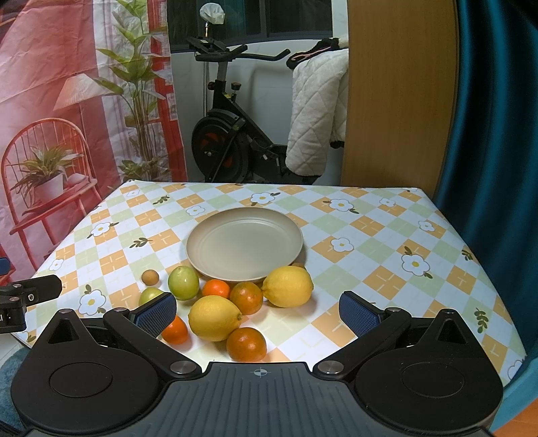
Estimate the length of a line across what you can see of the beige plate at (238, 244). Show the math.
True size ≈ 19.7 cm
Edge pixels: (185, 246), (302, 242)
Apparent size = sqrt((302 - 185)^2 + (246 - 242)^2) = 117 px
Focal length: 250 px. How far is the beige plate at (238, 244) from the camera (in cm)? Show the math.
Distance from the camera = focal length * true size / apparent size = 250 * 19.7 / 117 = 42.1 cm
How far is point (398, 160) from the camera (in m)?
0.624
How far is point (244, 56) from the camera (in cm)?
117.8
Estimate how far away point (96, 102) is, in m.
0.775
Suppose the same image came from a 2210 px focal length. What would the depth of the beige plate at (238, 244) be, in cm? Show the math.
Distance from the camera = focal length * true size / apparent size = 2210 * 19.7 / 117 = 372.1 cm
